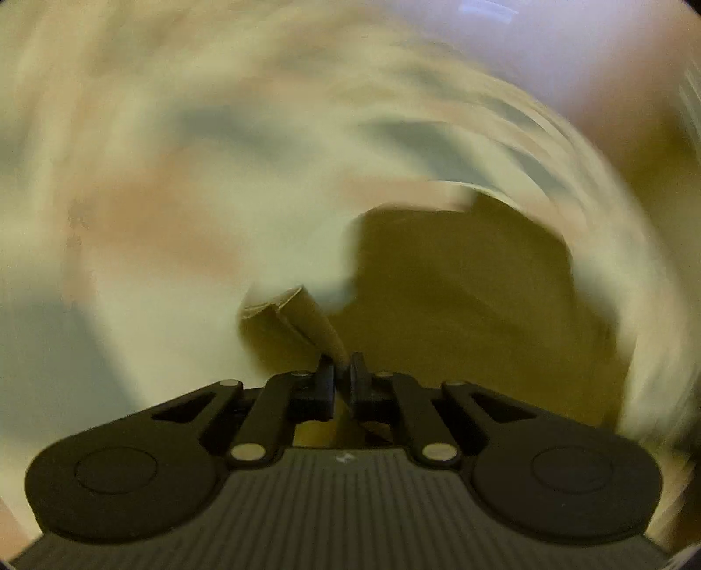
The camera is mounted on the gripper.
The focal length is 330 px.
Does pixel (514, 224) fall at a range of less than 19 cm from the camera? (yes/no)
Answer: no
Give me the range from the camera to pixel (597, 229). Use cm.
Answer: 45 cm
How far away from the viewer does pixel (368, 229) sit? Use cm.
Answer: 26 cm
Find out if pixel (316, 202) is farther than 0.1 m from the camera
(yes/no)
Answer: yes
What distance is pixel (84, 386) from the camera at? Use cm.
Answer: 12 cm
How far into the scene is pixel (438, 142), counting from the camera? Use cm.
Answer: 39 cm
